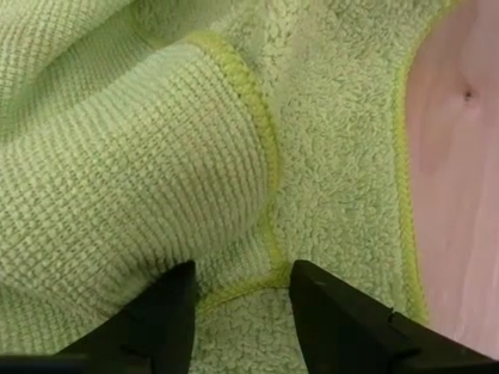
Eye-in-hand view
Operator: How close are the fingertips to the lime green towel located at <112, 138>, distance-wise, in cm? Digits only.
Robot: 5
